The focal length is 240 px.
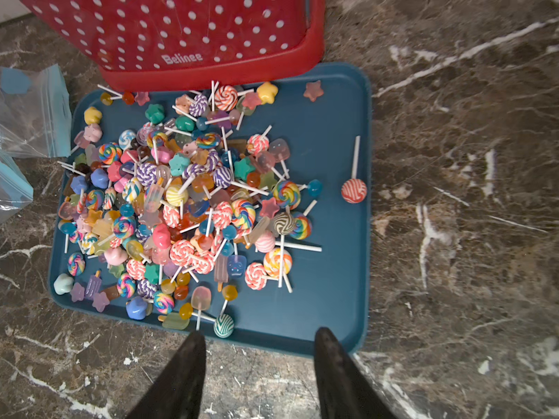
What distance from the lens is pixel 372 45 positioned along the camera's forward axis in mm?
255

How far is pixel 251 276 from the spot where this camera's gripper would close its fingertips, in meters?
0.144

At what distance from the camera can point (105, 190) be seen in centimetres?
27.0

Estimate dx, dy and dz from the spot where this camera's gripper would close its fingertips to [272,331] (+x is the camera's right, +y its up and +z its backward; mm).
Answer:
(1, -62, -138)

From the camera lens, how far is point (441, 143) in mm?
233

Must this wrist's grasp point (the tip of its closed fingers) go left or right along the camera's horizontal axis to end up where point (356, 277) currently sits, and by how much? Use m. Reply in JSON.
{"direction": "right", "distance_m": 0.078}

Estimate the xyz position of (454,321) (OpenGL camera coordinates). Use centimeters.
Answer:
(14.7, -8.9, -21.5)

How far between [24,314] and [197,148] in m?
0.331

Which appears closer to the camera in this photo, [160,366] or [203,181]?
[203,181]

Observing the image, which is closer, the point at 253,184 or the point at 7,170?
the point at 253,184

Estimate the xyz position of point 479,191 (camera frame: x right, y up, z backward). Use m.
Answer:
(0.175, 0.015, -0.223)

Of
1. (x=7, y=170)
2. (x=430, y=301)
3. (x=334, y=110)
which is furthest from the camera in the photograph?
(x=7, y=170)

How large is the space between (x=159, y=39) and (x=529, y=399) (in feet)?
1.372

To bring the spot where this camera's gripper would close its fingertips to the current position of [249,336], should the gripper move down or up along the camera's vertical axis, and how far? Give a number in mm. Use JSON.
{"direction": "down", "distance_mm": 68}

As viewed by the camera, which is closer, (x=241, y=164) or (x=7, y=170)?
(x=241, y=164)

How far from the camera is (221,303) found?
9.64 inches

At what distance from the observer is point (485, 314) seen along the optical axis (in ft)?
0.696

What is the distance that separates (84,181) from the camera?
0.915 ft

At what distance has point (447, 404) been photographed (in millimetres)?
209

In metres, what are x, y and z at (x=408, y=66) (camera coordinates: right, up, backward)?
(0.127, 0.133, -0.246)

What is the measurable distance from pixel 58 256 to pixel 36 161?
0.151 metres

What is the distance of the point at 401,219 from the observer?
0.230 m

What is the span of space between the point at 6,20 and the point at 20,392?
1.880ft

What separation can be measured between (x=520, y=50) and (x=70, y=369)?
1.888 ft

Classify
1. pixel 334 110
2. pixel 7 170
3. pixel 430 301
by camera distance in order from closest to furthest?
pixel 430 301
pixel 334 110
pixel 7 170

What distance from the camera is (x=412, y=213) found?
230 mm

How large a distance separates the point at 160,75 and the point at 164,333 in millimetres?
275
